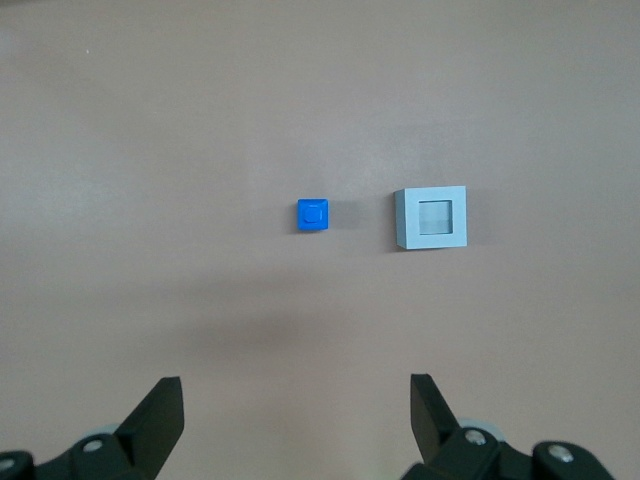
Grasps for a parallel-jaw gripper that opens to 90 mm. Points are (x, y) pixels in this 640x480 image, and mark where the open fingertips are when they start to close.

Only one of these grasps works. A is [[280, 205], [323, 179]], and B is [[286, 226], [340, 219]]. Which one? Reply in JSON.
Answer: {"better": "B", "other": "slips"}

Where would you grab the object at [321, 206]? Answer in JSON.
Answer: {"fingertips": [[292, 214], [333, 214]]}

